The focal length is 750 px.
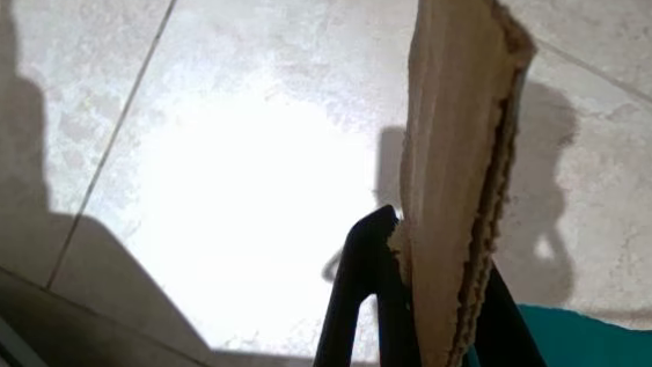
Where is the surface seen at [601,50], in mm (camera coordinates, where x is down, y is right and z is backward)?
(-97, 203, -554)

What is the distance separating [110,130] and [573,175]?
0.348 m

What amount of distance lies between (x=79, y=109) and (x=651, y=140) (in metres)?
0.427

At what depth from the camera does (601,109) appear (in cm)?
55.7

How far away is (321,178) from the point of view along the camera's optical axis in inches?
22.27

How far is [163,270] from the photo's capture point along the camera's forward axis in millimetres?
573

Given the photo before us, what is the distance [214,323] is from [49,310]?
0.421ft

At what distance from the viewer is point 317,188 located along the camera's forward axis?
0.566 meters

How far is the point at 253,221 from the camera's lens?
1.866 feet

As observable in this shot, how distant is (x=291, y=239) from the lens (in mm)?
568

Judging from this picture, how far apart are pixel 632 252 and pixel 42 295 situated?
1.487 ft

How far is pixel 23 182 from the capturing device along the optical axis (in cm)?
57.2

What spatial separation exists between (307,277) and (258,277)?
3.7cm

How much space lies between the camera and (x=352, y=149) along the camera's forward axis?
0.564m

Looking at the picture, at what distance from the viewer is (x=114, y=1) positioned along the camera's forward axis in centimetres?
56.4

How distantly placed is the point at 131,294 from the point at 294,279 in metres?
0.126

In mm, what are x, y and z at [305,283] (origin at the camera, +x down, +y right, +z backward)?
(76, -16, -570)

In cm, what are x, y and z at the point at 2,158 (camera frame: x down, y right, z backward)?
(-1.8, -24.2, -57.2)
